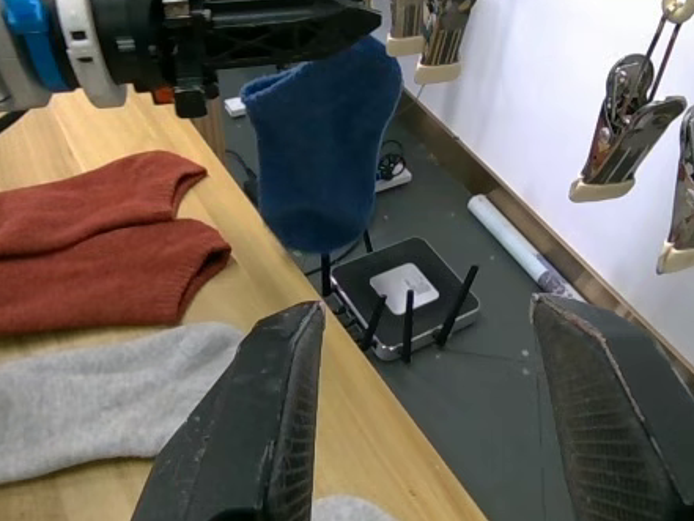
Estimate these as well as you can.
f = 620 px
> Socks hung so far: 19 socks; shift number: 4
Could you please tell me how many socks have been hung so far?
19 socks
> Need the closer of point <416, 441> and the router at pixel <398, 293> to the camera.
point <416, 441>
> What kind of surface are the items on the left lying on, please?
A light wooden tabletop
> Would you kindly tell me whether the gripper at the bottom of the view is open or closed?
It is open
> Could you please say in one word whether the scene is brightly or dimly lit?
Brightly
